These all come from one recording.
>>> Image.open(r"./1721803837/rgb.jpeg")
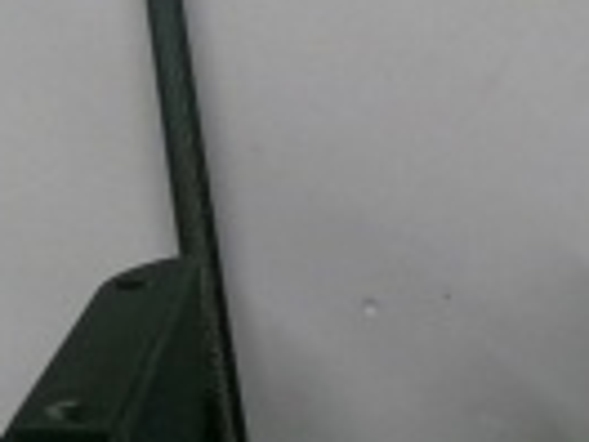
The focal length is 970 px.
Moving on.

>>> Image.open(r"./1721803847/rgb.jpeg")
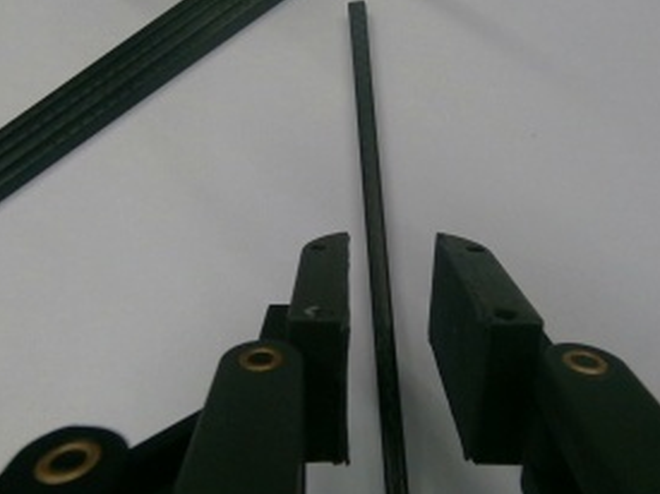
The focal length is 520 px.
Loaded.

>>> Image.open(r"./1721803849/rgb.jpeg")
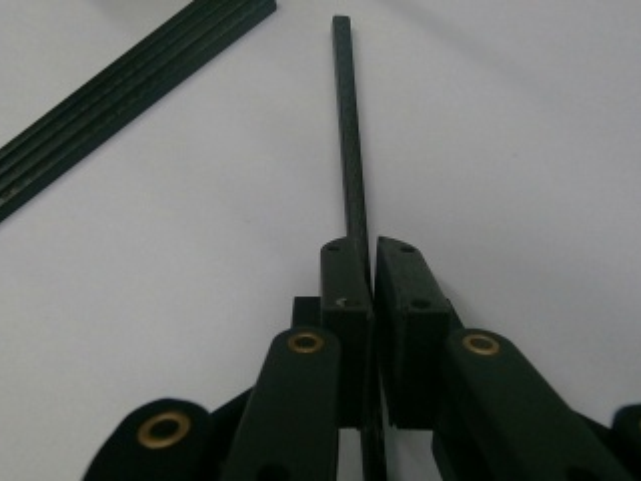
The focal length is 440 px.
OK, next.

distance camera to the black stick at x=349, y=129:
13.7 cm
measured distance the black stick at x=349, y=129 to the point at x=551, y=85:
6.7 cm
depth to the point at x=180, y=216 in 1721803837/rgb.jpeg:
12.9 cm
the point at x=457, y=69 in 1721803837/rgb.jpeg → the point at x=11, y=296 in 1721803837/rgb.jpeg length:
6.9 cm
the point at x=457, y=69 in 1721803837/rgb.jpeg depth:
14.0 cm
